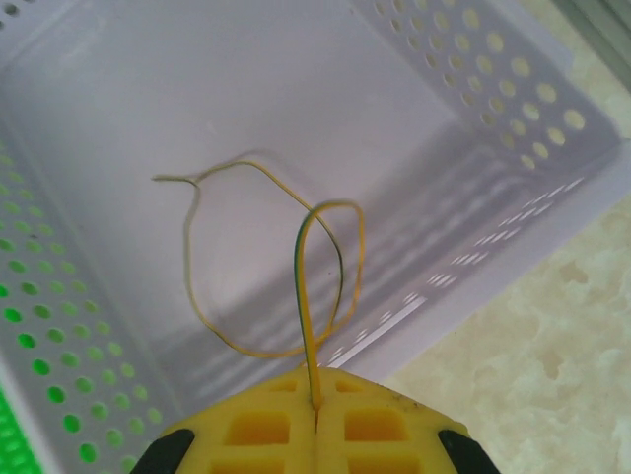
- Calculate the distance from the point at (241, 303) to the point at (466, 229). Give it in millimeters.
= 135
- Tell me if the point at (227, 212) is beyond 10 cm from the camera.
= Yes.
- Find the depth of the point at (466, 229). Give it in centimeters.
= 21.1
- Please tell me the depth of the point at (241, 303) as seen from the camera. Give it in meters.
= 0.230
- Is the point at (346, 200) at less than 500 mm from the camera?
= Yes.
